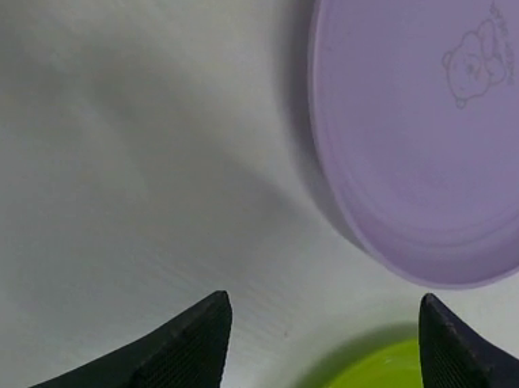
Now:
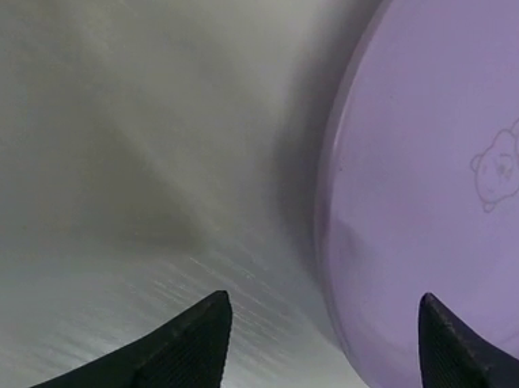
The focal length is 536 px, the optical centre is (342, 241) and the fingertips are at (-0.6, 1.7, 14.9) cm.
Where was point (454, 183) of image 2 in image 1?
[428, 78]
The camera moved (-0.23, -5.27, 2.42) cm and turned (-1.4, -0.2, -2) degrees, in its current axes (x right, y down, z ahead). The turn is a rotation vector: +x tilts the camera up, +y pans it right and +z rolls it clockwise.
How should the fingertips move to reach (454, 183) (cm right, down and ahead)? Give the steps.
Match in image 1: (428, 78)
Lens distortion: small
Corrected for the turn = (428, 78) rotated by (1.4, 0.2, 2) degrees = (437, 67)
Parallax in y = 67 - 183 = -116 px
Pixels from centre = 67 - 241 = -174 px
Depth = (focal length * move down - pixels from centre * move ahead) / parallax = (536 * (-5.27) - (-174) * 2.42) / (-116) = (-2824.72 - (-421.08)) / (-116) = -2403.64 / (-116) = 20.7 cm
Right of the camera = (x - centre x) * depth / focal length = (454 - 342) * 20.7 / 536 = 4.3 cm
Down from the camera = (y - centre y) * depth / focal length = (183 - 241) * 20.7 / 536 = -2.2 cm
Offset = (right, down, depth) - fingertips = (4.3, -2.2, 20.7) - (-0.6, 1.7, 14.9) = (4.9, -3.9, 5.8) cm
Between the fingers? no
